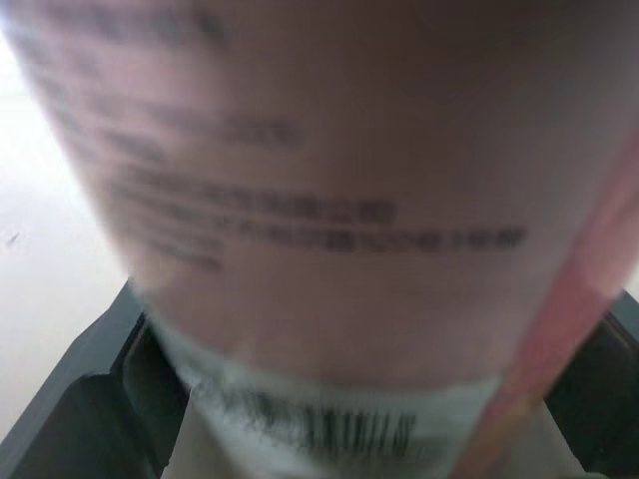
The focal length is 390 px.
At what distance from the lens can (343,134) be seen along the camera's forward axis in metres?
0.05

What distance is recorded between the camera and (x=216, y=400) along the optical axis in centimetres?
6.2

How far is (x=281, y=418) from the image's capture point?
5.7 centimetres

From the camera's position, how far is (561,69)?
49mm

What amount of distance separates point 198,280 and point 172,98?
0.03m

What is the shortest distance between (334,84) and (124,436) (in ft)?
0.20

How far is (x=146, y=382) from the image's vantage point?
63 millimetres

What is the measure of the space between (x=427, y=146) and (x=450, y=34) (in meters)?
0.01

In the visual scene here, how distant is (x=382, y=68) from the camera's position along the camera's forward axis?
0.05 metres

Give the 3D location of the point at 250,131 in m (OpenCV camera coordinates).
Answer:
(-0.009, -0.014, 0.049)

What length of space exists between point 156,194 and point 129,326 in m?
0.02

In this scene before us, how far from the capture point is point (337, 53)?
4.6 cm

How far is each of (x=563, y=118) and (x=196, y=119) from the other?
49 millimetres

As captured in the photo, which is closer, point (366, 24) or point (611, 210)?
point (366, 24)

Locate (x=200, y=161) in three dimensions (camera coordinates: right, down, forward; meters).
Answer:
(-0.016, -0.010, 0.052)

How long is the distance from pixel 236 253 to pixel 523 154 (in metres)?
0.04

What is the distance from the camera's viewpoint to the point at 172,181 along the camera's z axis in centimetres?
5.4

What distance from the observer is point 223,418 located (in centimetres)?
6.3

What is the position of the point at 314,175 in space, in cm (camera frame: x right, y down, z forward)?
(-0.1, -0.8, 4.9)
